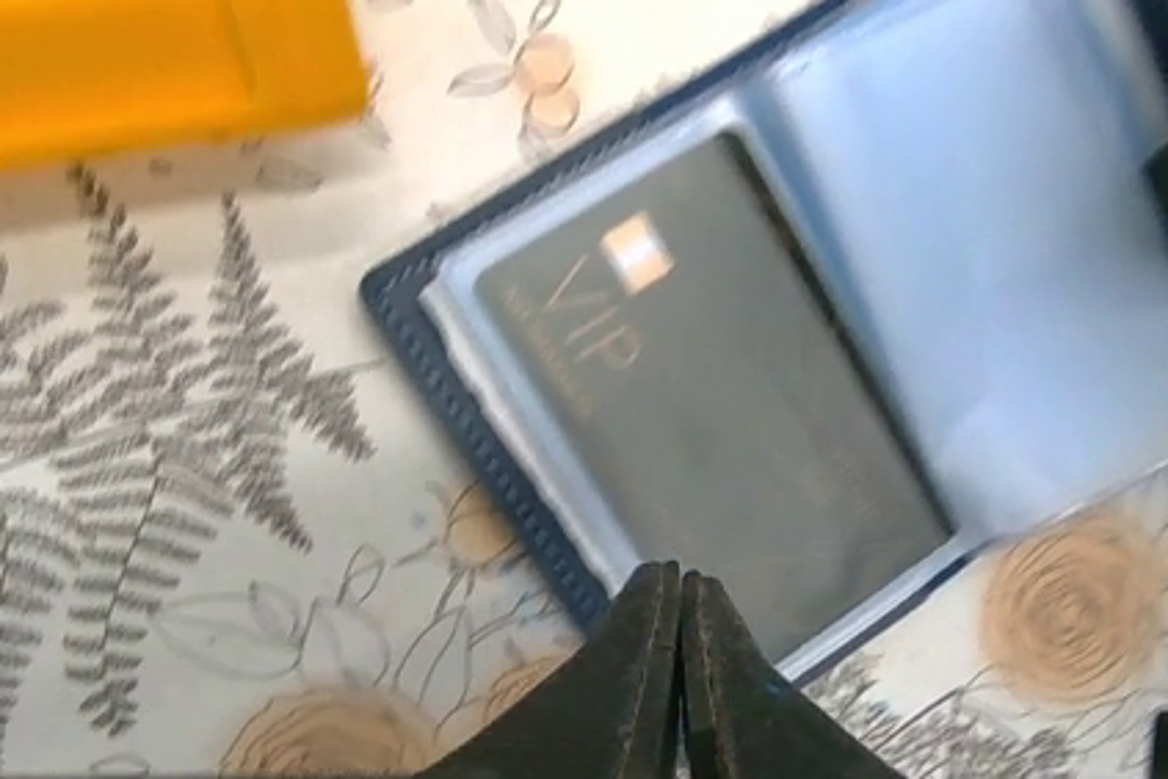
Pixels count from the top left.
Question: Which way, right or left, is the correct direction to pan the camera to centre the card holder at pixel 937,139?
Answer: right

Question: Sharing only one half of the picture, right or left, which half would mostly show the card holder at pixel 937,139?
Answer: right

